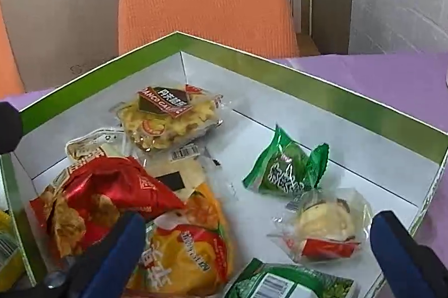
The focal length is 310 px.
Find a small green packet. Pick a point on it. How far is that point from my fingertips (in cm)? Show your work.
Where the fingertips would meet: pixel (257, 216), depth ≈ 12.9 cm
Small green packet: pixel (284, 169), depth ≈ 19.4 cm
Forward = object depth - fingertip depth = 19.4 - 12.9 = 6.5 cm
Right of the fingertips ≈ 1.8 cm
Down from the fingertips ≈ -1.2 cm
Total distance = √(forward² + right² + down²) = √(6.5² + 1.8² + (-1.2)²) = 6.9 cm
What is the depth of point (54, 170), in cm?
24.8
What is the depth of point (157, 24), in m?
0.57
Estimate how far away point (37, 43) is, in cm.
64.8
